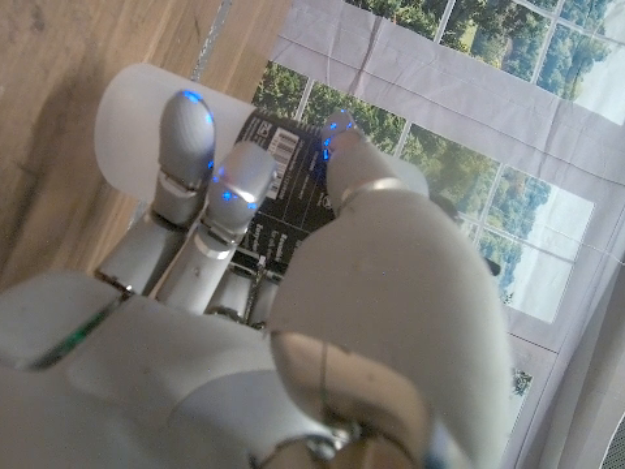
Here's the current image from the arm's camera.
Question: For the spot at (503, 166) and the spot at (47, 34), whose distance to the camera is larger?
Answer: The spot at (503, 166)

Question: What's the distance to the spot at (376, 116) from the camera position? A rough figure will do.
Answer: Approximately 57 centimeters

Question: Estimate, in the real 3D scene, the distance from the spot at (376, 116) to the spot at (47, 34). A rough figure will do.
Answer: Approximately 53 centimeters

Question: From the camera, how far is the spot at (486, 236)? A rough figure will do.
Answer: Approximately 60 centimeters

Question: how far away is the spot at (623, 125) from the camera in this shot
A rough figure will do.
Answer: Approximately 64 centimeters

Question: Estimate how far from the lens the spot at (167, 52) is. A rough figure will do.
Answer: Approximately 20 centimeters

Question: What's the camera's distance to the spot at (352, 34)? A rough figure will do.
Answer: Approximately 56 centimeters

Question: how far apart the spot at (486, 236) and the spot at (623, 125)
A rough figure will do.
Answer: Approximately 33 centimeters

